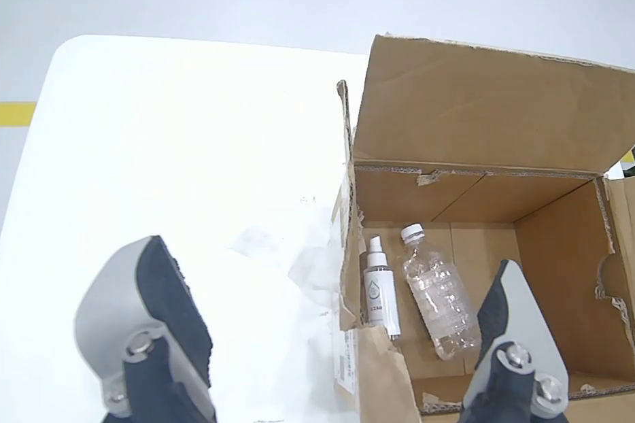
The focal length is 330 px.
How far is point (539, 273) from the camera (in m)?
0.462
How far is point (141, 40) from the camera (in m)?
0.513
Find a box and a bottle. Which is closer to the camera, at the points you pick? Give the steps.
Box: pixel (489, 147), depth ~ 32.3 cm
Bottle: pixel (449, 317), depth ~ 40.8 cm
Depths: 32.3 < 40.8
Answer: box
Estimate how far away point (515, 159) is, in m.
0.340
